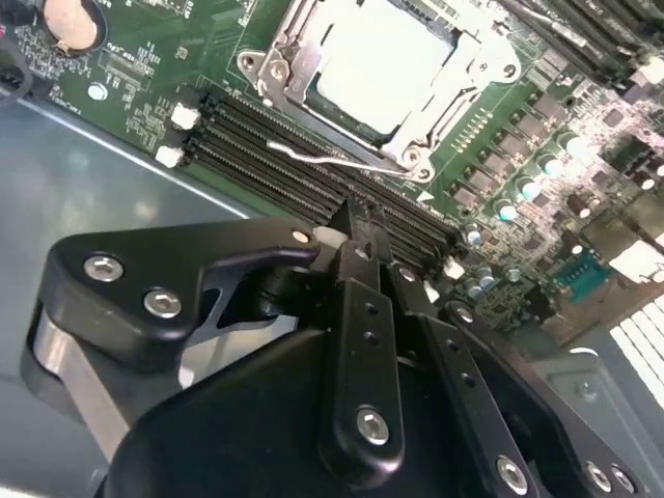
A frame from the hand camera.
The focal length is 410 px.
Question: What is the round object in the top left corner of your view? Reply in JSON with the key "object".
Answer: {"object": "coin battery"}

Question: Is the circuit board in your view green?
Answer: Yes, it's green.

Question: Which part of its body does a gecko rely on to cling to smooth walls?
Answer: Its toe pads

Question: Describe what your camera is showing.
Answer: A black robotic gripper with metal screws reaches over a computer motherboard with a processor socket and rows of dark memory slots.

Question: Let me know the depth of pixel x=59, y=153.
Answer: 18.1cm

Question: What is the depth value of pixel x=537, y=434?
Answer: 9.0cm

